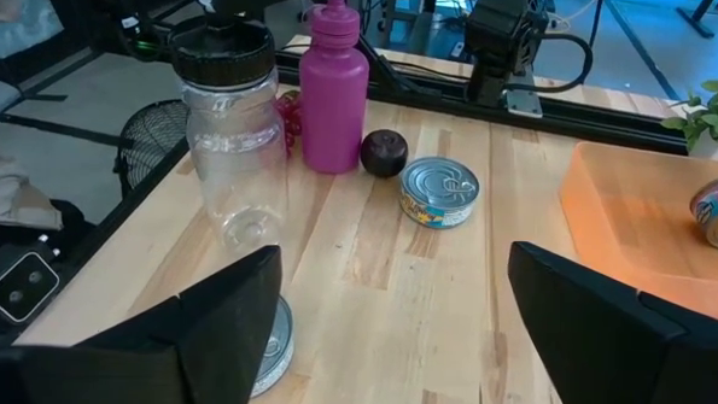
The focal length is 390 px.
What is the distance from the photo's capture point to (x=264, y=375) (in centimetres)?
27.9

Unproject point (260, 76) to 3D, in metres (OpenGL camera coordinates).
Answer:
(-0.065, 0.083, -0.260)

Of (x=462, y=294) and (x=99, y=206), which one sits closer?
(x=462, y=294)

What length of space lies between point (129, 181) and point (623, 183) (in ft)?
4.169

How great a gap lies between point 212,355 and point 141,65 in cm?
278.5

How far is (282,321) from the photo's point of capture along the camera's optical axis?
0.306m

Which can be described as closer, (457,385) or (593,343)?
(593,343)

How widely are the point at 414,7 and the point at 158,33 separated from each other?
2.618 m

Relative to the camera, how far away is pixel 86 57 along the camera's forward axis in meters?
2.386

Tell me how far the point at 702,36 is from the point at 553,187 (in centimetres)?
419.9

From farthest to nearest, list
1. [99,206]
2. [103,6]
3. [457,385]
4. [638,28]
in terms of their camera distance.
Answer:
[638,28] → [99,206] → [103,6] → [457,385]

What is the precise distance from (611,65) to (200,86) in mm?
3286

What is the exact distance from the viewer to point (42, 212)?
2.067ft

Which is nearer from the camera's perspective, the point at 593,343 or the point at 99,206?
the point at 593,343

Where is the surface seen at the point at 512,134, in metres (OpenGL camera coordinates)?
(0.223, 0.099, -0.565)

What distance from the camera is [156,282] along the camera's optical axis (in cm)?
35.4

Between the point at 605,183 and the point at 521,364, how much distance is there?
0.906 ft

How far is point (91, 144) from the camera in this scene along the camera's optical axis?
1.831 metres

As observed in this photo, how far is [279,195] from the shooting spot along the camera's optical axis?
0.352m

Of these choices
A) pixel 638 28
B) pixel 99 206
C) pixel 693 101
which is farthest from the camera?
pixel 638 28

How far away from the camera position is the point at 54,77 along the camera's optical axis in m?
2.221

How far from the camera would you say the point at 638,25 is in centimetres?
339.1

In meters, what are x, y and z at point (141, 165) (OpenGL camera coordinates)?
(-0.648, 0.108, -1.179)
